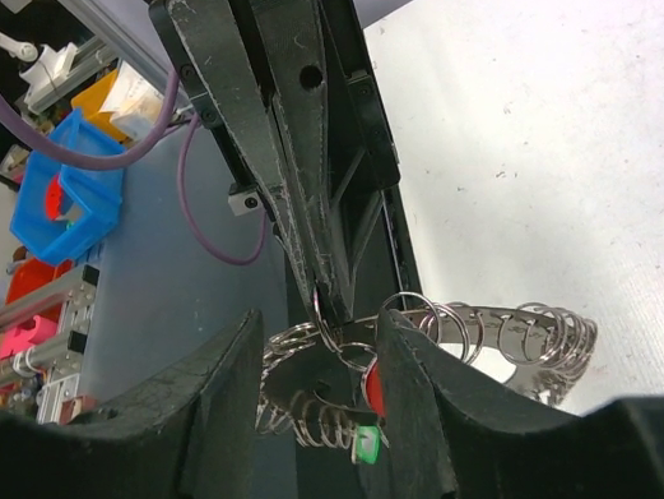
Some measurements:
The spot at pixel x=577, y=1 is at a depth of 22.4 inches.
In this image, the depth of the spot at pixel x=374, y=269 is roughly 21.2 inches.
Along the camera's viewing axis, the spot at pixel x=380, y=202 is 8.6 inches out.
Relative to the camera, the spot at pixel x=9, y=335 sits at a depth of 34.6 inches.
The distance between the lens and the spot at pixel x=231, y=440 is 3.8 inches.
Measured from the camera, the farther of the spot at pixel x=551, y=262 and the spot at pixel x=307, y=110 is the spot at pixel x=551, y=262.
